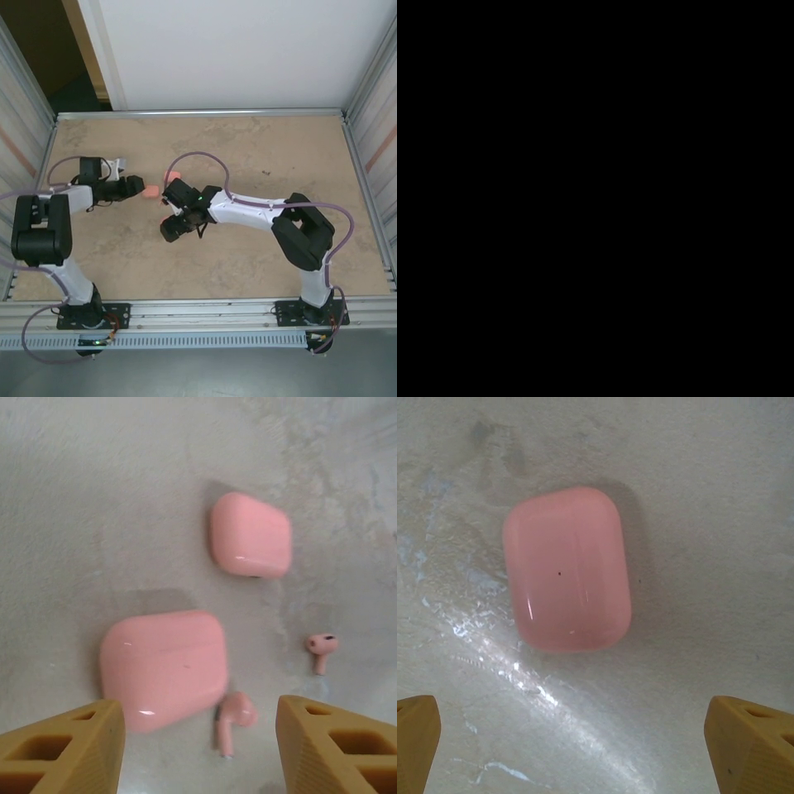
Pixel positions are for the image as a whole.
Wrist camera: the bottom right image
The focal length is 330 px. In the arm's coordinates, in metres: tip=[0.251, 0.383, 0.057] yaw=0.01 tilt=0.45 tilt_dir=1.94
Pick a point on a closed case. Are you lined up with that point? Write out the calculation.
Closed case: pixel (567, 568)
Going straight down, the gripper lands at: (590, 670)
Gap right in the image ≈ -0.005 m
Gap up in the image ≈ 0.042 m
Image right, in the arm's axes = (cos(yaw), sin(yaw)) = (cos(0.01), sin(0.01)) = (1.000, 0.010)
Image up, in the arm's axes = (-sin(yaw), cos(yaw)) = (-0.010, 1.000)
Move = gap right × image right + gap up × image up = -0.005 × (1.000, 0.010) + 0.042 × (-0.010, 1.000) = (-0.005, 0.042) m
Goal = tip + move = (0.251, 0.383) + (-0.005, 0.042) = (0.246, 0.425) m
Distance to move = √((-0.005)² + 0.042²) = 0.042 m
Lined up (within 0.02 m)? 0.042 ≥ 0.02, so no
